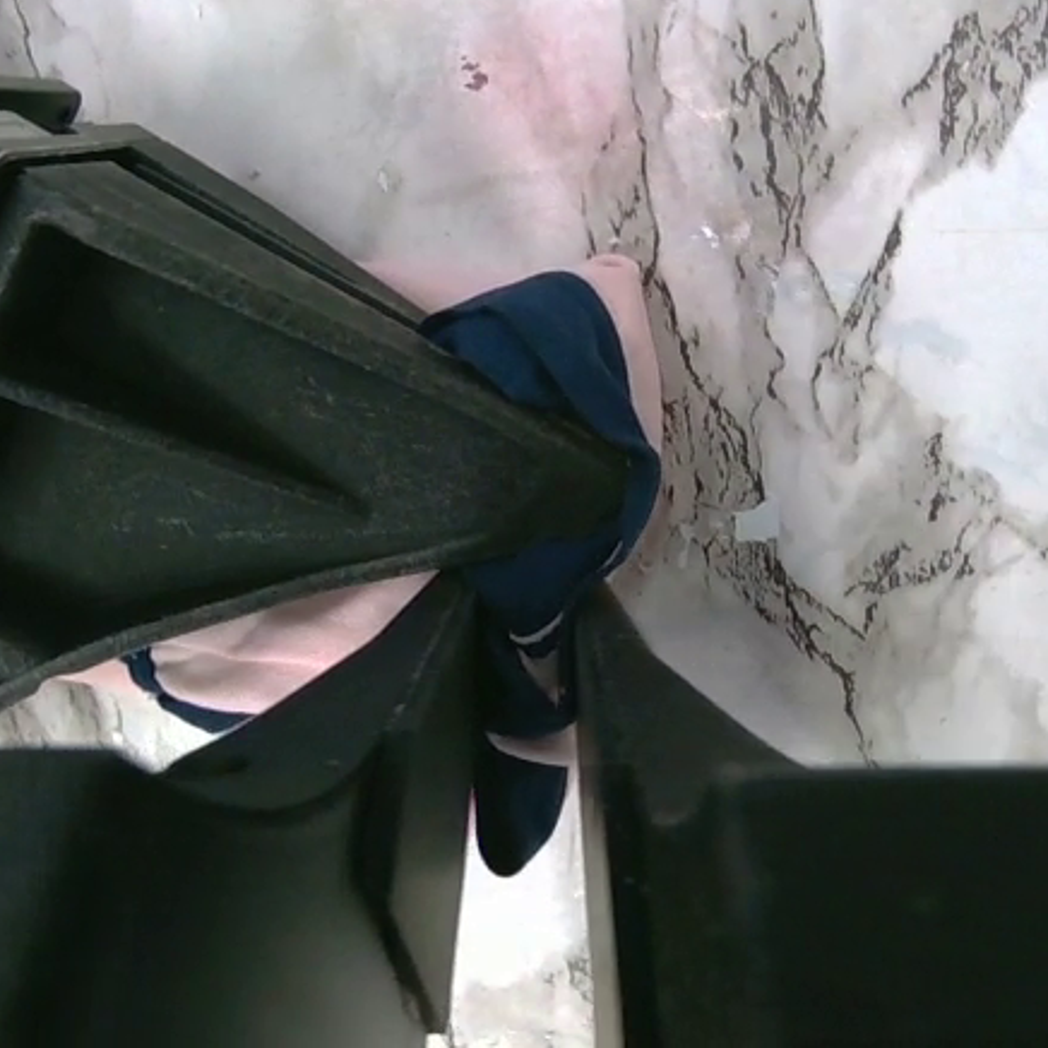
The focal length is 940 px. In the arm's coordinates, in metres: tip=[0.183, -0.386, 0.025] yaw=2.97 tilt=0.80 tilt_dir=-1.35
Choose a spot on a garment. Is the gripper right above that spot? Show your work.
Garment: at (558, 337)
Going straight down, the gripper lands at: (546, 585)
Gap right in the picture: about 0.012 m
Gap up in the picture: about 0.041 m
Picture right, in the arm's axes = (cos(yaw), sin(yaw)) = (cos(2.97), sin(2.97)) = (-0.985, 0.171)
Picture up, in the arm's axes = (-sin(yaw), cos(yaw)) = (-0.171, -0.985)
Move = gap right * picture right + gap up * picture up = 0.012 * (-0.985, 0.171) + 0.041 * (-0.171, -0.985) = (-0.019, -0.038) m
Goal = tip + move = (0.183, -0.386) + (-0.019, -0.038) = (0.164, -0.424) m
Length of the move = sqrt((-0.019)^2 + (-0.038)^2) = 0.042 m
Lined up (within 0.02 m)? 0.042 >= 0.02, so no
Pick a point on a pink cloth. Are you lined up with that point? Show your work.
Pink cloth: at (243, 664)
Going straight down, the gripper lands at: (546, 585)
Gap right in the picture: about -0.046 m
Gap up in the picture: about -0.012 m
Picture right, in the arm's axes = (cos(yaw), sin(yaw)) = (cos(2.97), sin(2.97)) = (-0.985, 0.171)
Picture up, in the arm's axes = (-sin(yaw), cos(yaw)) = (-0.171, -0.985)
Move = gap right * picture right + gap up * picture up = -0.046 * (-0.985, 0.171) + (-0.012) * (-0.171, -0.985) = (0.047, 0.004) m
Goal = tip + move = (0.183, -0.386) + (0.047, 0.004) = (0.230, -0.382) m
Length of the move = sqrt(0.047^2 + 0.004^2) = 0.047 m
Lined up (within 0.02 m)? 0.047 >= 0.02, so no
